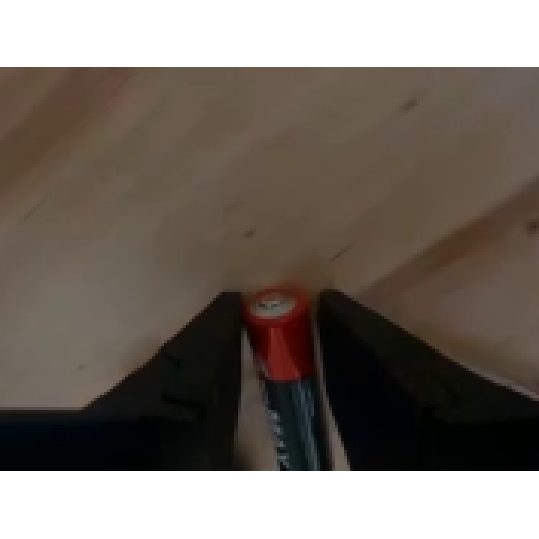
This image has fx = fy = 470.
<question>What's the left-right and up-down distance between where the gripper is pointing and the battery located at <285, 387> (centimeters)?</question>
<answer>right by 0.1 centimetres, down by 0.9 centimetres</answer>
